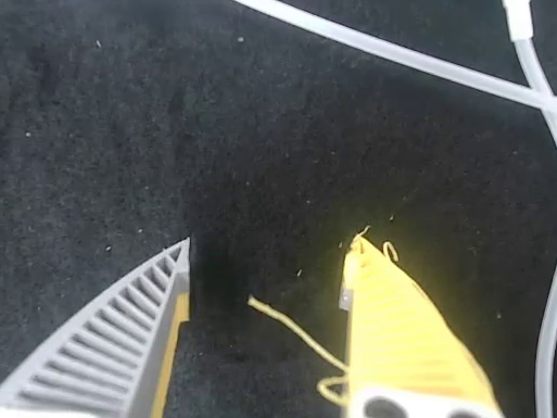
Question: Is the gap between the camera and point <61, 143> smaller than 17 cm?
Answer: Yes

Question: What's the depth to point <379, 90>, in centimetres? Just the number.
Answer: 12.6

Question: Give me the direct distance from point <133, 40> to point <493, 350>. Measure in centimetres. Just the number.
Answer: 12.3

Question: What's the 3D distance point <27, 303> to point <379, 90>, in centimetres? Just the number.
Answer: 10.6

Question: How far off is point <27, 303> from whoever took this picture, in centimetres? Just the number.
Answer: 12.7

